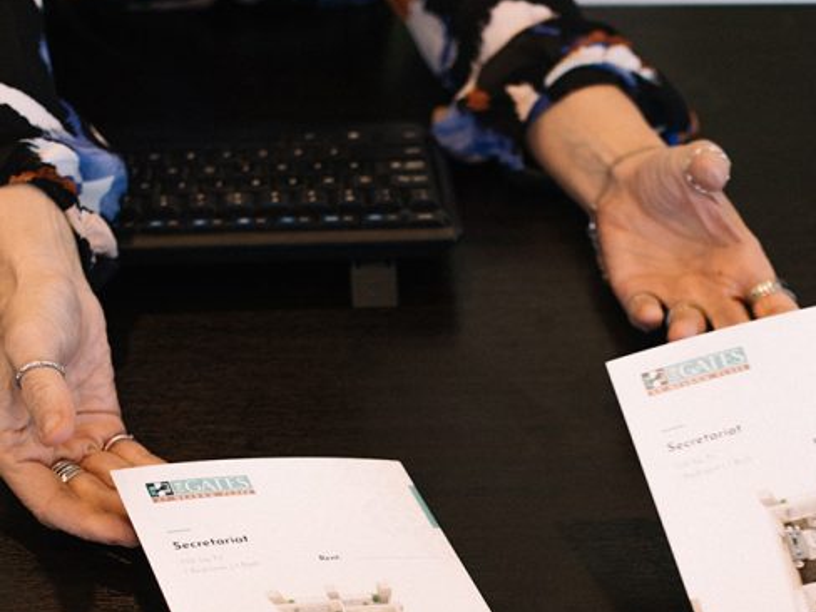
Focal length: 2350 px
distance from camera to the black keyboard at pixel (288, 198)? That's 1713 millimeters.
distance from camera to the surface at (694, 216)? That's 1727 millimeters.
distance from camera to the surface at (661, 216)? That's 1749 millimeters.
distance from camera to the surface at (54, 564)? That's 1454 millimeters.
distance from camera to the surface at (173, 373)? That's 1619 millimeters.
